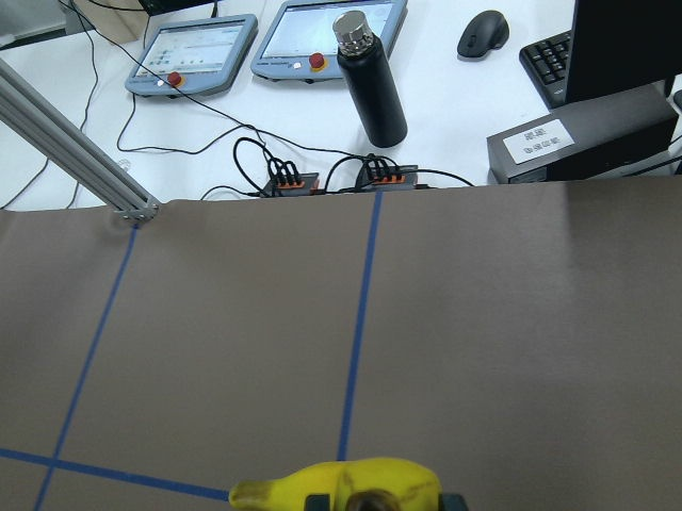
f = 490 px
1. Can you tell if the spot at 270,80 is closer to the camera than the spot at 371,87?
Nope
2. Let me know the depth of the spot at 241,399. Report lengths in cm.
About 59.4 centimeters
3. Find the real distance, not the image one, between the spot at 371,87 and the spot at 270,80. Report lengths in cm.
About 37.3 centimeters
